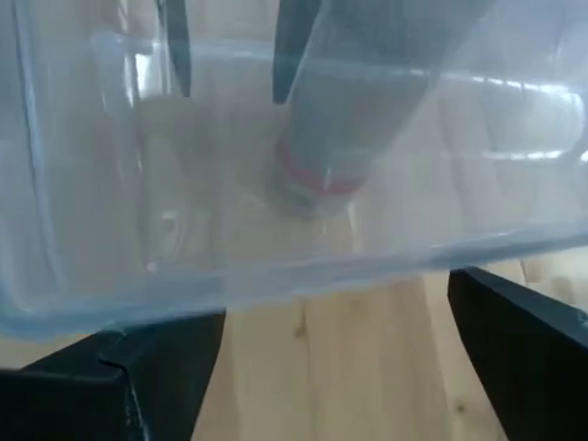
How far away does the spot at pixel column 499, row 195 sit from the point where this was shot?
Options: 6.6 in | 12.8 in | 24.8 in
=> 12.8 in
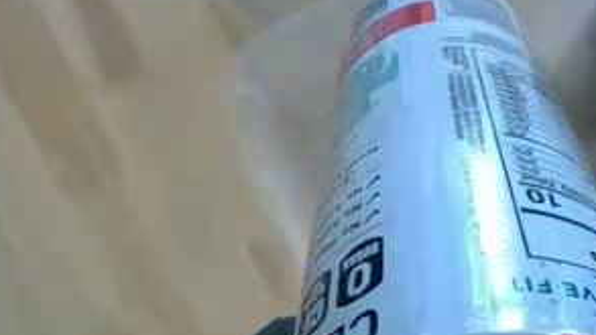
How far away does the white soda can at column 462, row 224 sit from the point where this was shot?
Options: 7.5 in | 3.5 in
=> 3.5 in
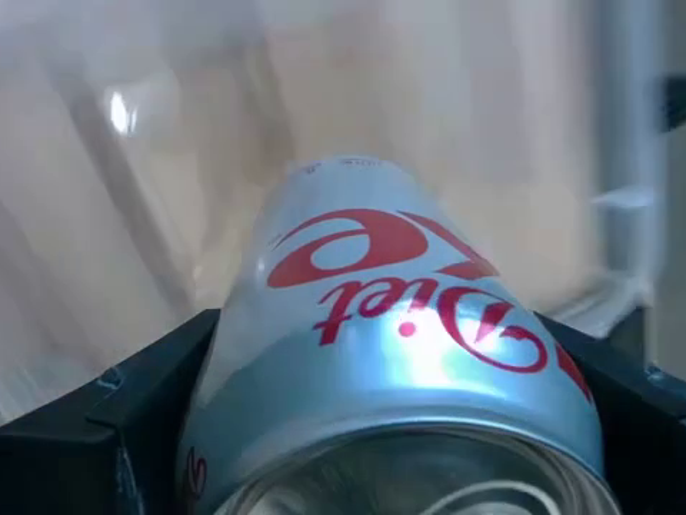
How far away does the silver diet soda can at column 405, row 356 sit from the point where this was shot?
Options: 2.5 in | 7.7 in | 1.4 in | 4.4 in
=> 2.5 in
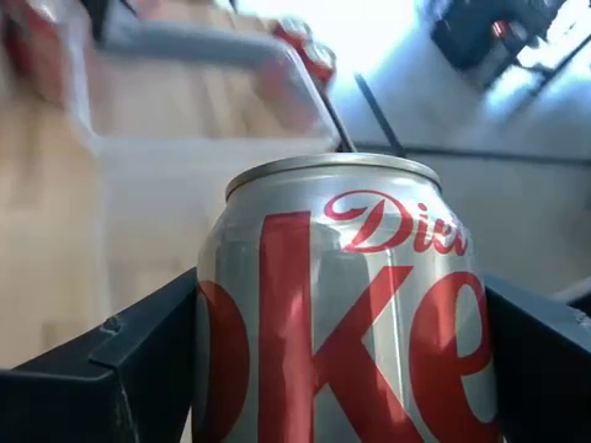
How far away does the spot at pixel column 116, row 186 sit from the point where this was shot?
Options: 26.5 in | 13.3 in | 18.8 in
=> 18.8 in
